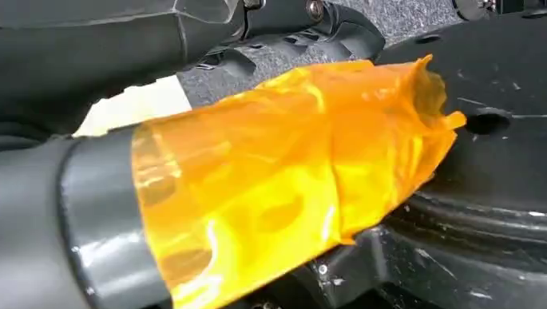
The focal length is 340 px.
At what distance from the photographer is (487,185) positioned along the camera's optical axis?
0.183 feet

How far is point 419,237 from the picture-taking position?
60 millimetres

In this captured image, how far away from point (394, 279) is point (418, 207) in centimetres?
1.7

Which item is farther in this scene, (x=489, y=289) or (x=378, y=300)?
(x=378, y=300)

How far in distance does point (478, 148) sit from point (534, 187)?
12mm

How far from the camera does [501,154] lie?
0.192 ft

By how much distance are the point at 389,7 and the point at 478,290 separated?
635 mm

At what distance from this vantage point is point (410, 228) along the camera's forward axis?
0.061 m

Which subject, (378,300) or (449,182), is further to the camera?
(378,300)

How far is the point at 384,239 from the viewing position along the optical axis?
0.064m

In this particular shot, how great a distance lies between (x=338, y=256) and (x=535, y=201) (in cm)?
3.5

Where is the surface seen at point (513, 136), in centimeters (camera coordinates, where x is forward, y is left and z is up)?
(6.0, -4.5, 0.3)

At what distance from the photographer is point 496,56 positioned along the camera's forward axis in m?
0.085

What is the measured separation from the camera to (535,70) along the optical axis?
0.074 meters

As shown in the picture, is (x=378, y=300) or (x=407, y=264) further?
(x=378, y=300)

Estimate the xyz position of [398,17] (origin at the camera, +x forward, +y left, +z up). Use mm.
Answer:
(594, -227, 248)

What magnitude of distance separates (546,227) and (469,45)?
0.065 metres

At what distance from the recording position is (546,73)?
0.071 metres

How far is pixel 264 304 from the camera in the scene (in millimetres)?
84

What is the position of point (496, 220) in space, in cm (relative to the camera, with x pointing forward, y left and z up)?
(5.4, -3.6, -1.1)

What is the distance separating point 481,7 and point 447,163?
0.529 m
